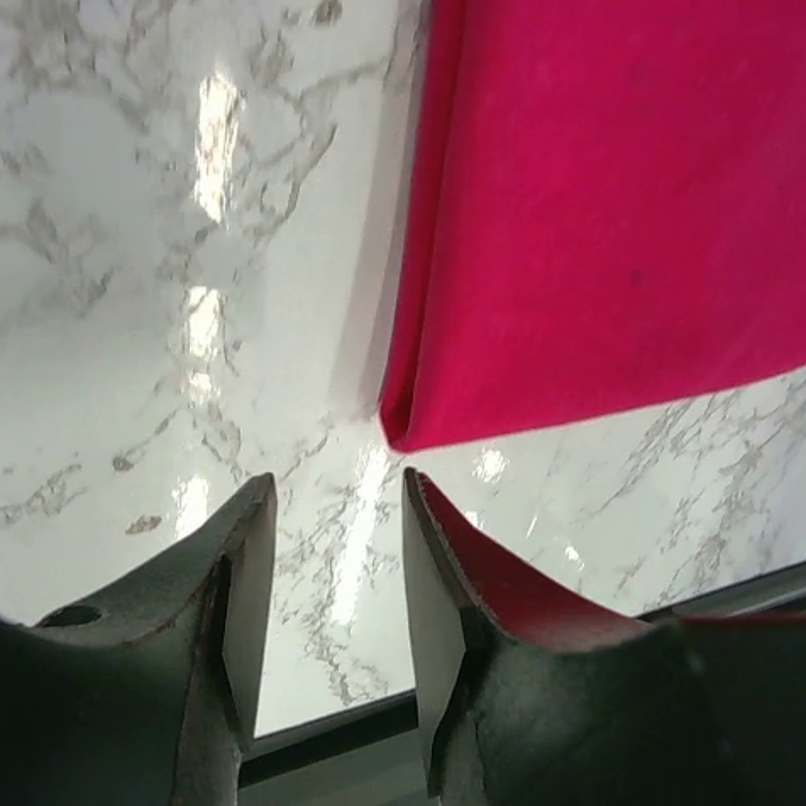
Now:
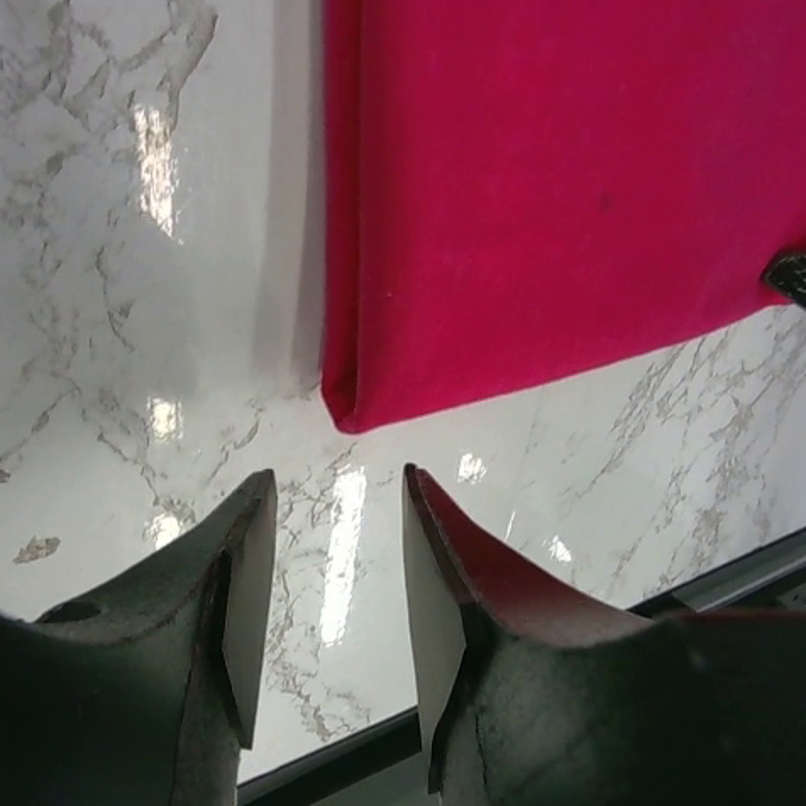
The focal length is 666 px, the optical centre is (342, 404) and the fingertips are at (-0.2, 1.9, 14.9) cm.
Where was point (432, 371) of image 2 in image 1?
[475, 407]
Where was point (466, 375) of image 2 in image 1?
[503, 411]
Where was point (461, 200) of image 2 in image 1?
[512, 278]
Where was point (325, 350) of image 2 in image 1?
[386, 385]
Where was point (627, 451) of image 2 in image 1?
[640, 479]
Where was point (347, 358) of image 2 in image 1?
[404, 392]
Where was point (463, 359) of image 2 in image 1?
[500, 401]
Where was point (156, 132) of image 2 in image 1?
[278, 213]
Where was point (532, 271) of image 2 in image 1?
[567, 333]
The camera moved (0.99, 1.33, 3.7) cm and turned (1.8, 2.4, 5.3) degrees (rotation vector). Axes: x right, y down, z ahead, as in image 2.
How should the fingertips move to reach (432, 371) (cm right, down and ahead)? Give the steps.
Same point in image 1: (475, 407)
Lens distortion: small
Without the rotation = (475, 407) rotated by (-1.8, -2.4, -5.3) degrees = (447, 417)
Disparity in y = 417 − 371 = 46 px
Pixels from centre = 417 − 404 = 13 px
Depth = (focal length × move down − pixels from centre × move ahead) / disparity = (666 × 1.33 − 13 × 3.7) / 46 = (885.78 − 48.1) / 46 = 837.68 / 46 = 18.2 cm
Right of the camera = (x − centre x) × depth / focal length = (432 − 342) × 18.2 / 666 = 2.5 cm
Down from the camera = (y − centre y) × depth / focal length = (371 − 404) × 18.2 / 666 = -0.9 cm
From the fingertips = (right, down, depth) − fingertips = (2.5, -0.9, 18.2) − (-0.2, 1.9, 14.9) = (2.7, -2.8, 3.3) cm
Between the fingers? no
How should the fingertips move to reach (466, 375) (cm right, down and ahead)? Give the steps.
Same point in image 1: (503, 411)
Lens distortion: small
Without the rotation = (503, 411) rotated by (-1.8, -2.4, -5.3) degrees = (475, 418)
Disparity in y = 418 − 375 = 43 px
Pixels from centre = 418 − 404 = 14 px
Depth = (focal length × move down − pixels from centre × move ahead) / disparity = (666 × 1.33 − 14 × 3.7) / 43 = (885.78 − 51.8) / 43 = 833.98 / 43 = 19.4 cm
Right of the camera = (x − centre x) × depth / focal length = (466 − 342) × 19.4 / 666 = 3.6 cm
Down from the camera = (y − centre y) × depth / focal length = (375 − 404) × 19.4 / 666 = -0.8 cm
From the fingertips = (right, down, depth) − fingertips = (3.6, -0.8, 19.4) − (-0.2, 1.9, 14.9) = (3.8, -2.7, 4.5) cm
Between the fingers? no
